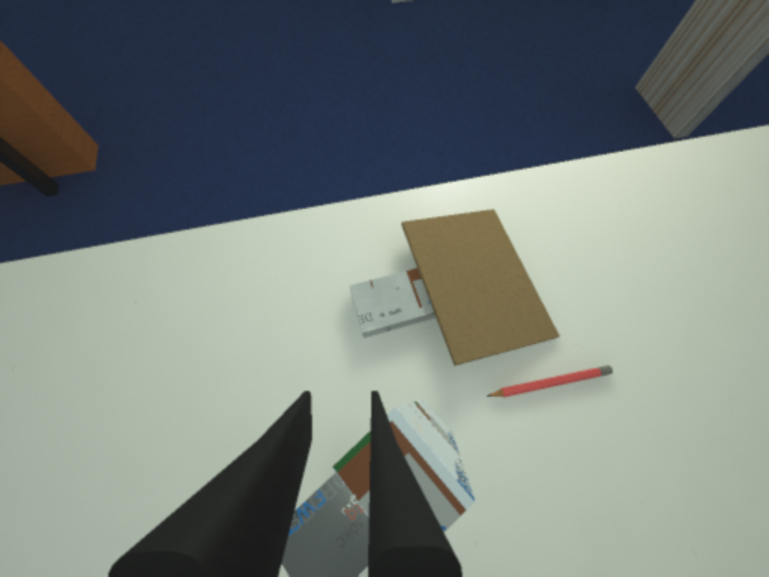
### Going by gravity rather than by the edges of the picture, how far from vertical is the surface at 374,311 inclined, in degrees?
90

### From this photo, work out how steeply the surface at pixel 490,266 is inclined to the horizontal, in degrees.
10

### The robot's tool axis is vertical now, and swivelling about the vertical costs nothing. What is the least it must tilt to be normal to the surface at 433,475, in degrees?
12

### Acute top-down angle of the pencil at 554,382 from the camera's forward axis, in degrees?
78

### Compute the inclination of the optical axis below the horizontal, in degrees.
66

